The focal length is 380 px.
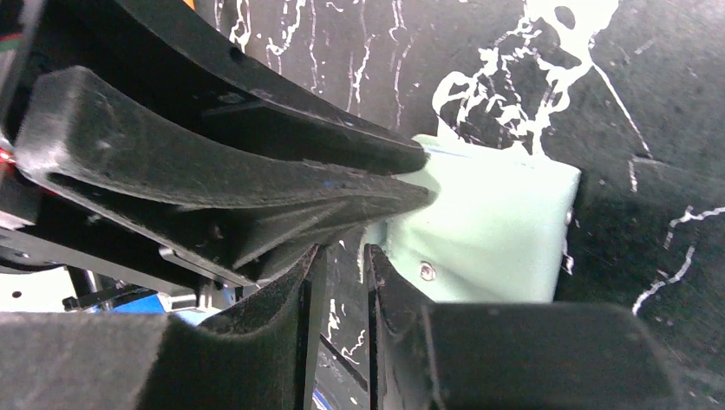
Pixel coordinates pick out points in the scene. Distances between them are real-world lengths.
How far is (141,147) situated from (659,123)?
0.138m

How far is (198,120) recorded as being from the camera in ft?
0.404

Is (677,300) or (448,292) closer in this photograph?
(677,300)

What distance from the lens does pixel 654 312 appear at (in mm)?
122

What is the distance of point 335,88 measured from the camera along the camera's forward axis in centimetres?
21.2

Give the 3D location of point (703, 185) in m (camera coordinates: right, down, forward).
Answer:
(0.096, -0.006, 0.105)

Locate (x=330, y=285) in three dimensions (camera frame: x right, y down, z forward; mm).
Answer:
(-23, 58, 270)

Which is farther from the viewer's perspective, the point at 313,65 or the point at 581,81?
the point at 313,65

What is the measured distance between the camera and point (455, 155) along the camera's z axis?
15.4cm

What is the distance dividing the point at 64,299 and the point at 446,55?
0.398 meters

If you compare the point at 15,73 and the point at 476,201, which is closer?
the point at 15,73

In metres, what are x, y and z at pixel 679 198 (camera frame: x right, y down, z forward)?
(0.093, -0.002, 0.110)

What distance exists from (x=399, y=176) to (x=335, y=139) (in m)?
0.042

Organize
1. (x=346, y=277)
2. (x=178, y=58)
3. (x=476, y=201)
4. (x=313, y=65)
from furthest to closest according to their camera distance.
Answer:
1. (x=346, y=277)
2. (x=313, y=65)
3. (x=476, y=201)
4. (x=178, y=58)

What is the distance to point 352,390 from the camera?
0.290 meters

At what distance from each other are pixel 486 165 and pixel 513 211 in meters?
0.020

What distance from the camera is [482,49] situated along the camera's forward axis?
14.3 cm

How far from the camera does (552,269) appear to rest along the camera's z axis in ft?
0.440

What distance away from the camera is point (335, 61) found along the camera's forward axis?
0.207 m

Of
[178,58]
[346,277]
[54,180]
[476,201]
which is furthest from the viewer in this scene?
[346,277]

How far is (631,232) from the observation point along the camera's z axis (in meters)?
0.121

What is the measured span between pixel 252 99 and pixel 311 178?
31 mm

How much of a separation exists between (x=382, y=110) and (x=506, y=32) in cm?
7.0
